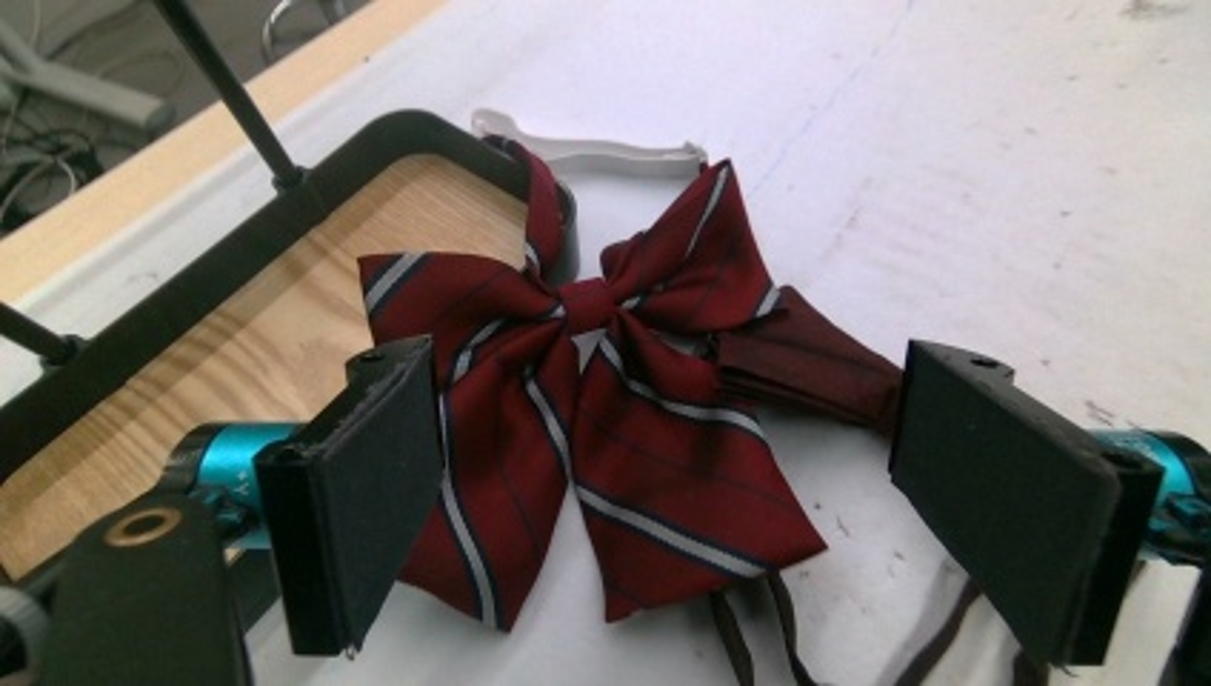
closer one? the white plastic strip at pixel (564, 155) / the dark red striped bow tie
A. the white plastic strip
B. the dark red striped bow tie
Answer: B. the dark red striped bow tie
